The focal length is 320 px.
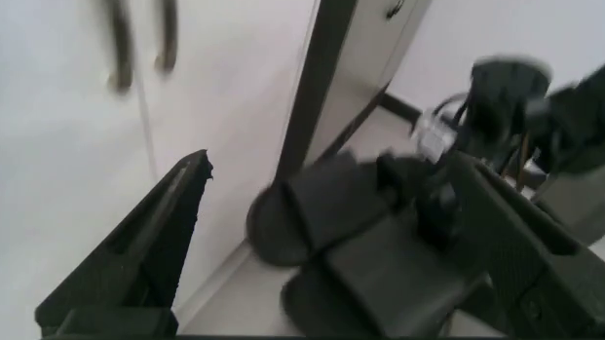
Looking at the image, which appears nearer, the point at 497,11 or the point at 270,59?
the point at 270,59

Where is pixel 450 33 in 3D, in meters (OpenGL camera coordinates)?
(0.579, 0.534, -1.230)

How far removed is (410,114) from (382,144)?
25.3 cm

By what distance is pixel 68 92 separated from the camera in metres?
0.198

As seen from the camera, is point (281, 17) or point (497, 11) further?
point (497, 11)

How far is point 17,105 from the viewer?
0.579 ft

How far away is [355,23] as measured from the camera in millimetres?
637

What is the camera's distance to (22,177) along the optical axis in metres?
0.193

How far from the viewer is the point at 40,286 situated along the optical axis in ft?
0.760

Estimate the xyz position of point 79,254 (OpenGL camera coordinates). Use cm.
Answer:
(-18.0, -6.8, -25.3)

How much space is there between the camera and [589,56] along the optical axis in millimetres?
1059

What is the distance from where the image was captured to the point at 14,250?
205 millimetres

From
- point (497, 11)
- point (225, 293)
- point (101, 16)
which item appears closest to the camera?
point (101, 16)

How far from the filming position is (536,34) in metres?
1.098

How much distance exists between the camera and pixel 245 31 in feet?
1.102

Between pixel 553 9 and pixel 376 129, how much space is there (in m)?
0.729

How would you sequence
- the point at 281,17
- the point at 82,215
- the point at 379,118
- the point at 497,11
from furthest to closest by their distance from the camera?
the point at 379,118, the point at 497,11, the point at 281,17, the point at 82,215

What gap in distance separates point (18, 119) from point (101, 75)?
55mm

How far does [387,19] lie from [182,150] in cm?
72.1

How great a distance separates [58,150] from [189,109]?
11.9 centimetres

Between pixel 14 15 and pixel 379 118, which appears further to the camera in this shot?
pixel 379 118

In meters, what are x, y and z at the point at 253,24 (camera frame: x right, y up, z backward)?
(-0.053, 0.158, -0.346)

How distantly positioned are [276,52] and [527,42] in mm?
1147
